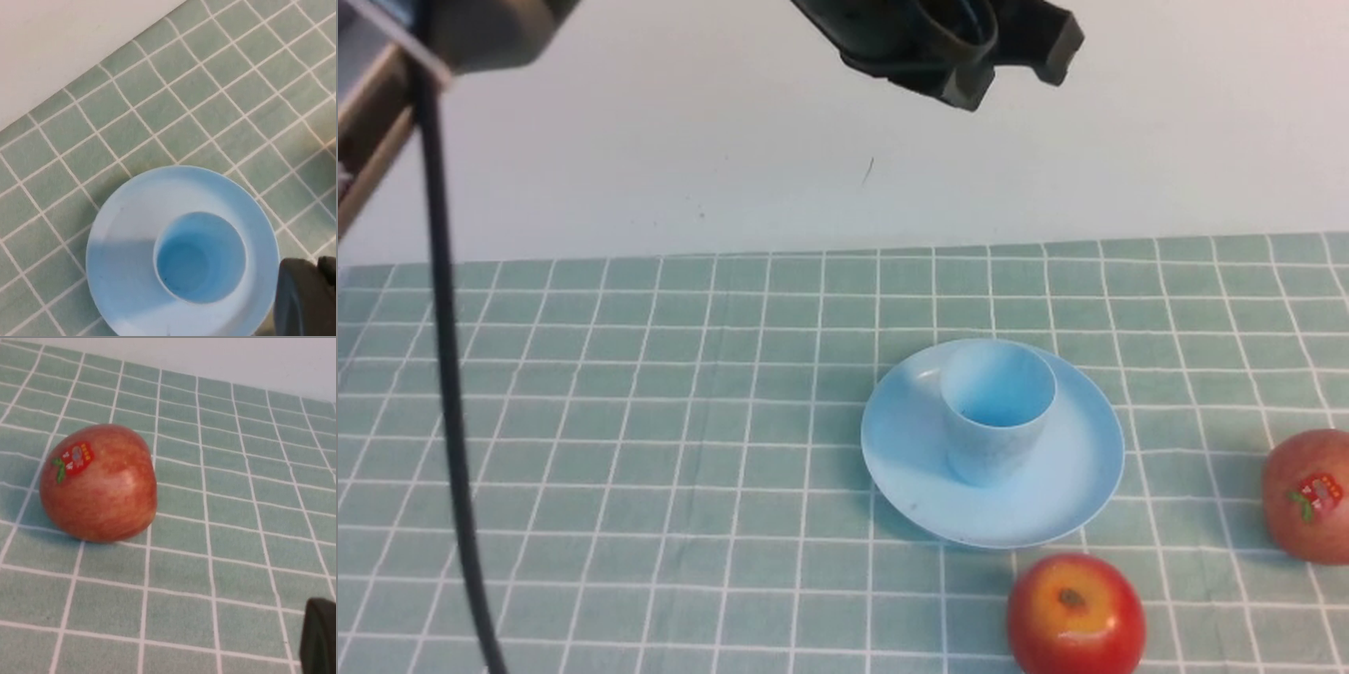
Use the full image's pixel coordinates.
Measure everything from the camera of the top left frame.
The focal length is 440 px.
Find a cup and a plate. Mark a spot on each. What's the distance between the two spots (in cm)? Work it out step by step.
Cup: pixel (199, 258), depth ≈ 47.0 cm
Plate: pixel (119, 254), depth ≈ 47.5 cm
Offset across the image ≈ 8.5 cm
Depth offset = 47.5 - 47.0 = 0.5 cm
Distance = sqrt(offset across the image^2 + depth offset^2) = sqrt(8.5^2 + 0.5^2) = 8.5 cm
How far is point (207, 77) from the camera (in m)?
0.556
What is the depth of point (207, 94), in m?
0.548
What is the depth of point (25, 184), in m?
0.498
